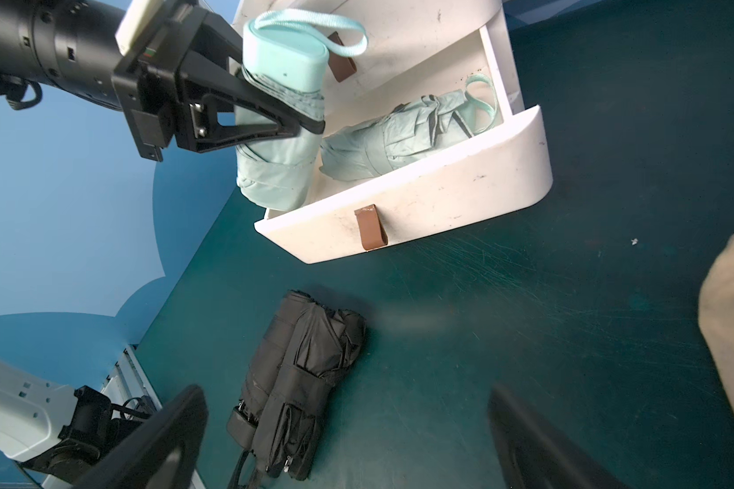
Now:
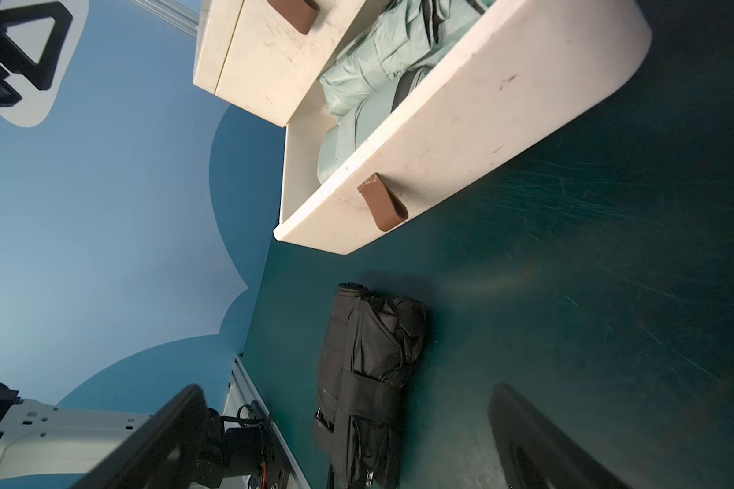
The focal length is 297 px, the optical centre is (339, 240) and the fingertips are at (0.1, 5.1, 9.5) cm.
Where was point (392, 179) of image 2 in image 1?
[383, 213]
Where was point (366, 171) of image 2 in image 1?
[368, 201]
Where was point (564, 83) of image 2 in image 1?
[506, 191]
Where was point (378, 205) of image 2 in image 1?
[368, 228]
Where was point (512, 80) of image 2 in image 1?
[482, 178]
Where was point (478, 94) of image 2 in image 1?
[461, 178]
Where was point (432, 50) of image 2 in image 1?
[430, 148]
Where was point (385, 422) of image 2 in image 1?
[313, 415]
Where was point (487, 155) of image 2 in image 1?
[449, 218]
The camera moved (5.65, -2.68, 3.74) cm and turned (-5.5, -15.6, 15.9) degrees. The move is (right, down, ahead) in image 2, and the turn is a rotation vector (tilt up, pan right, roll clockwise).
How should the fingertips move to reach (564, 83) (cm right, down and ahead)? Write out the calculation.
In image 1: (506, 191)
Lens distortion: small
With the camera's turn undone = (506, 191) rotated by (5.5, 15.6, -15.9) degrees = (611, 78)
Parallax in x = 611 − 564 = 47 px
Pixels from centre = 611 − 339 = 272 px
Depth = (focal length × move right − pixels from centre × move ahead) ÷ parallax = (297 × 5.65 − 272 × 3.74) ÷ 47 = (1678.05 − 1017.28) ÷ 47 = 660.77 ÷ 47 = 14.1 cm
Right of the camera ≈ 10.7 cm
Down from the camera ≈ -6.9 cm
From the fingertips = (right, down, depth) − fingertips = (10.7, -6.9, 14.1) − (0.1, 5.1, 9.5) = (10.6, -12.0, 4.6) cm
Would the fingertips close on that exact spot? no
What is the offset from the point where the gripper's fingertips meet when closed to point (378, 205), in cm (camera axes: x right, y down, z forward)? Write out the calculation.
In image 1: (368, 228)
Lens distortion: small
With the camera's turn undone = (368, 228) rotated by (5.5, 15.6, -15.9) degrees = (445, 178)
Parallax in x = 445 − 378 = 67 px
Pixels from centre = 445 − 339 = 106 px
Depth = (focal length × move right − pixels from centre × move ahead) ÷ parallax = (297 × 5.65 − 106 × 3.74) ÷ 67 = (1678.05 − 396.44) ÷ 67 = 1281.61 ÷ 67 = 19.1 cm
Right of the camera ≈ 2.5 cm
Down from the camera ≈ -2.1 cm
From the fingertips = (right, down, depth) − fingertips = (2.5, -2.1, 19.1) − (0.1, 5.1, 9.5) = (2.4, -7.2, 9.6) cm
Would the fingertips close on that exact spot? no
